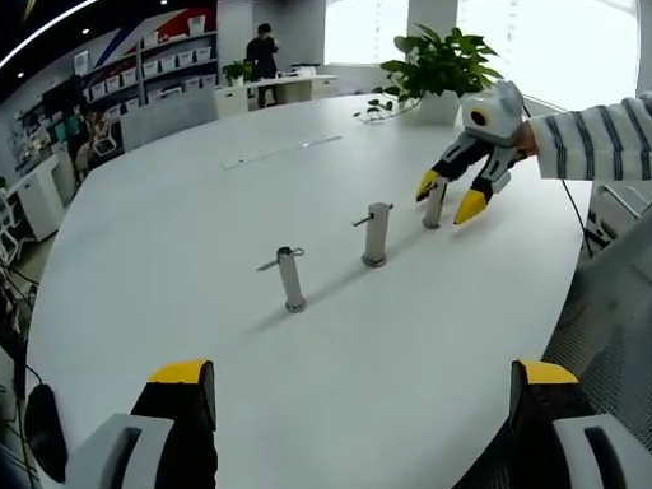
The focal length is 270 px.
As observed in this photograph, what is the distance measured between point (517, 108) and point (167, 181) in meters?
0.622

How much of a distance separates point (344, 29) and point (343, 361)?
4.201 meters

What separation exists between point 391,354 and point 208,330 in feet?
0.529

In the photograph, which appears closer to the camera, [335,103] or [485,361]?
[485,361]

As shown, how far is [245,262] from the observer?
29.0 centimetres

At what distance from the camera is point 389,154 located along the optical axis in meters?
0.534

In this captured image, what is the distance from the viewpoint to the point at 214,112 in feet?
3.166

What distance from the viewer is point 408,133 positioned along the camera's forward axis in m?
0.679

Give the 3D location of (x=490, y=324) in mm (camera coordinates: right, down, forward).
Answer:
(150, 74, 208)

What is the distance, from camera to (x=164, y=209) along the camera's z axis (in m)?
0.400

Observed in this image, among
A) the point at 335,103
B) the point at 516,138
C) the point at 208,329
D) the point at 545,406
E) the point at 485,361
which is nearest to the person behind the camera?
the point at 545,406

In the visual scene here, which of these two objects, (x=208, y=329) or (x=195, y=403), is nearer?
(x=195, y=403)

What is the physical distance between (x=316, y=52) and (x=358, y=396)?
4707 mm

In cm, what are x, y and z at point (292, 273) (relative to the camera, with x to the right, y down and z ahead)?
(-2.7, 2.2, 21.1)

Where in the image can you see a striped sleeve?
[620, 141]

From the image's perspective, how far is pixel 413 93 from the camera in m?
0.716

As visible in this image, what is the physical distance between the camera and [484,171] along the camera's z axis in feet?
0.942

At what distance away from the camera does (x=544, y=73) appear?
131.9cm

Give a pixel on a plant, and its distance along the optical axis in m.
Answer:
[442,64], 0.639 m
